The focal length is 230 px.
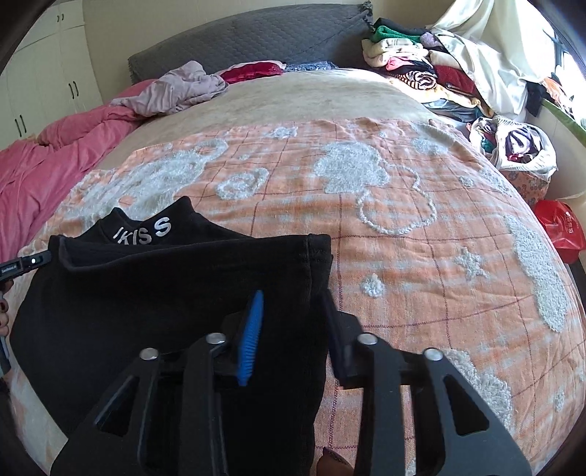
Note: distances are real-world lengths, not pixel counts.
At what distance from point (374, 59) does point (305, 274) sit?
1.600 m

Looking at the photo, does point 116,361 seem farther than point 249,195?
No

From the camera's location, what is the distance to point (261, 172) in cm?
27.5

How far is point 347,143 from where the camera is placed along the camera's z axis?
30.9cm

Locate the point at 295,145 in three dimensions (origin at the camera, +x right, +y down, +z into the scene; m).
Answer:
(0.006, -0.144, 0.323)

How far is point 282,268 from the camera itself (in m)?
0.125

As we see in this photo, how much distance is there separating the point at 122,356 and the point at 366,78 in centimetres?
117.5

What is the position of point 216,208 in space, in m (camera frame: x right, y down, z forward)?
(-0.081, -0.035, 0.234)

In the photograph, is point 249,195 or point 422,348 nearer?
point 422,348

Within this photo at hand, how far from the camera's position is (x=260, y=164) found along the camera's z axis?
0.290 meters

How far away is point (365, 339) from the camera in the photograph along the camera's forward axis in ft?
0.245

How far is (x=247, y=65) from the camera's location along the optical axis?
1128 millimetres

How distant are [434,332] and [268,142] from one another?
0.343 metres

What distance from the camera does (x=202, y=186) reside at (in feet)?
0.891

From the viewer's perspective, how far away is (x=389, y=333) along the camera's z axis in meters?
0.125

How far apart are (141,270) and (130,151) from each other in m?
0.628

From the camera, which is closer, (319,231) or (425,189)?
(319,231)

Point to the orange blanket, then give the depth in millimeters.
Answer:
(421, 256), 159 millimeters
